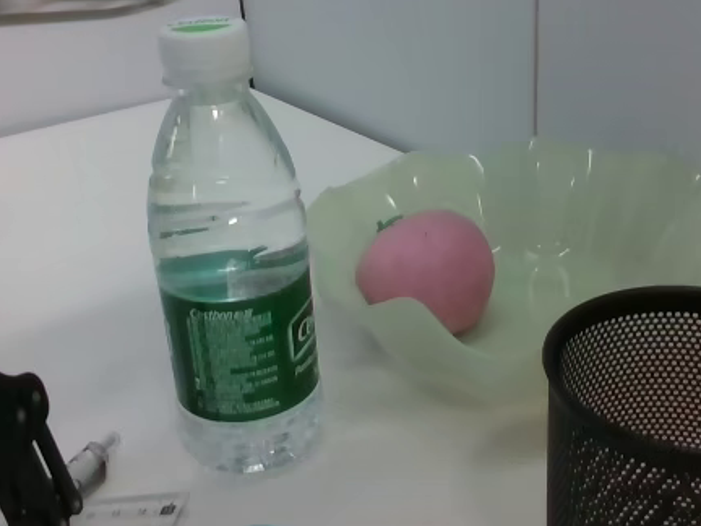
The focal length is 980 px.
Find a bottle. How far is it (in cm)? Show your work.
Location: (224, 203)
Opposite edges: (208, 17), (249, 472)
Apparent size = sqrt((249 - 208)^2 + (472 - 17)^2) = 457 px
Physical size: about 17.8 cm
Depth = focal length * physical size / apparent size = 980 * 17.8 / 457 = 38.2 cm
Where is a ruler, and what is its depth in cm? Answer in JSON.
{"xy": [141, 520], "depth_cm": 37.6}
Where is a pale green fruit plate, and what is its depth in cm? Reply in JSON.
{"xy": [581, 223], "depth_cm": 53.5}
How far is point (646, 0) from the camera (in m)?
0.499
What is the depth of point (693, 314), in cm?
30.1
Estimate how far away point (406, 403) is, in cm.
43.4
